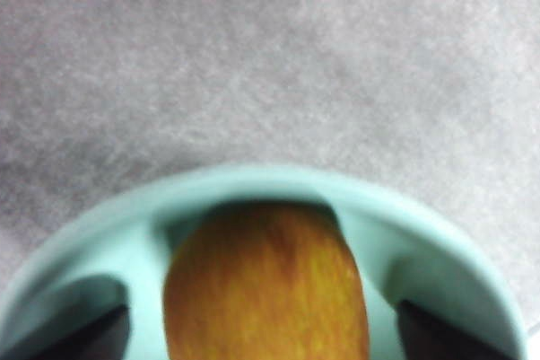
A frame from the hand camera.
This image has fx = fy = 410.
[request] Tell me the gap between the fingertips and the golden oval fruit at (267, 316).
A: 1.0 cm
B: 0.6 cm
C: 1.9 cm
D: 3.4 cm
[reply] D
